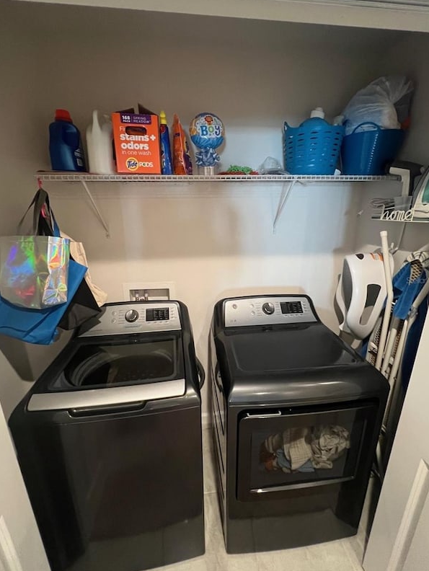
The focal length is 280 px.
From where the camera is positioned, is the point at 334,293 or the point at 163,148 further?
the point at 334,293

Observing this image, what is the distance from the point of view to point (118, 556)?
46.9 inches

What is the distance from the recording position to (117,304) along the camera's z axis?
1.45m

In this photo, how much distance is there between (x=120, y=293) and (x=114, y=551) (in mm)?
1159

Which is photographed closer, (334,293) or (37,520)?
(37,520)

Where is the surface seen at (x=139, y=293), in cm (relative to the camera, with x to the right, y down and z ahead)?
(-45, 4, 165)

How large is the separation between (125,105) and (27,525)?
1.70 metres

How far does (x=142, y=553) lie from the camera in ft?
3.96

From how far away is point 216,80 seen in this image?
1379mm

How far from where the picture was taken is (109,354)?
49.5 inches

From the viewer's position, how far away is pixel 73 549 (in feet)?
3.70

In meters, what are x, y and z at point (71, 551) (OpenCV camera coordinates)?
(-0.58, 1.07, 1.13)

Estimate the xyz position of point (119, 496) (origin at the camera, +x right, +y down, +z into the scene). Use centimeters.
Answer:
(-36, 79, 106)

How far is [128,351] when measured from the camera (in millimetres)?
1268

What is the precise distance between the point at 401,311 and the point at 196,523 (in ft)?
4.11

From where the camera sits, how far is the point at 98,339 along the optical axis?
4.38 ft

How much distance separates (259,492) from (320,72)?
199cm

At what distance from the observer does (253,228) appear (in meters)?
1.63

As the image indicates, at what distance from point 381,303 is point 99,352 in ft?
4.29

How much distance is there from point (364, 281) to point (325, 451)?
2.50 ft

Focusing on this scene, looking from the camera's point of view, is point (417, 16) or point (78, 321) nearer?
point (417, 16)

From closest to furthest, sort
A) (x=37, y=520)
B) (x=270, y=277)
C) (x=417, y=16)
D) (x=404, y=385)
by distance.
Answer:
1. (x=417, y=16)
2. (x=37, y=520)
3. (x=404, y=385)
4. (x=270, y=277)

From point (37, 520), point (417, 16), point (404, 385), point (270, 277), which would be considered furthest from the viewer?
point (270, 277)
